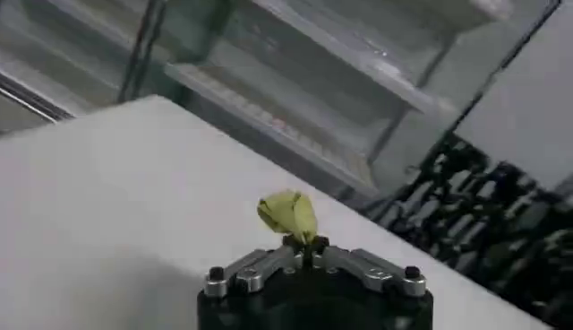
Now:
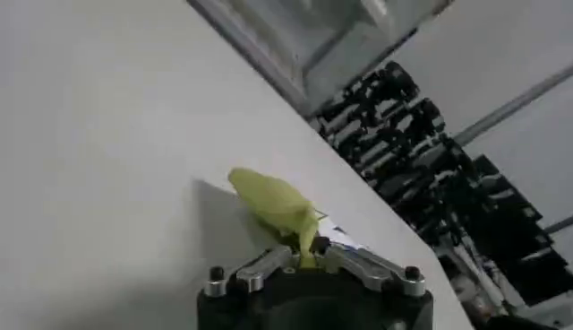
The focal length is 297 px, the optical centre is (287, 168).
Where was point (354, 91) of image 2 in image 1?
[424, 168]
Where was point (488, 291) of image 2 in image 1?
out of view
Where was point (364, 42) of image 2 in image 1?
[420, 129]
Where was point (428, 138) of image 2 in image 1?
[521, 198]
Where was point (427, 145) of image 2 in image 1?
[523, 205]
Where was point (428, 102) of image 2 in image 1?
[507, 165]
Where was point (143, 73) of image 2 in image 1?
[254, 240]
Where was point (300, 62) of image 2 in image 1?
[364, 153]
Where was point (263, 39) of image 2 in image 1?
[327, 145]
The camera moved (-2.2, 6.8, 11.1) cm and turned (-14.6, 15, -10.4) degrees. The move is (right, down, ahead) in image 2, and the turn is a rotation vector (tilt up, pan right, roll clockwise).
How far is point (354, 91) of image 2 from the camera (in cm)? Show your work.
Match in image 1: (424, 168)
Lens distortion: small
Without the rotation = (424, 168) rotated by (14.6, -15, 10.4) degrees = (345, 111)
Parallax in y = 111 − 91 = 20 px
Pixels from centre = 111 − 168 = -57 px
Depth = (focal length × move down − pixels from centre × move ahead) ÷ parallax = (297 × 6.8 − (-57) × 11.1) ÷ 20 = (2019.6 − (-632.7)) ÷ 20 = 2652.3 ÷ 20 = 132.6 cm
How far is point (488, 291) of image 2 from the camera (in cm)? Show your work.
Match in image 1: out of view, so can't triangulate
Depth by eye ≈ 157.0 cm
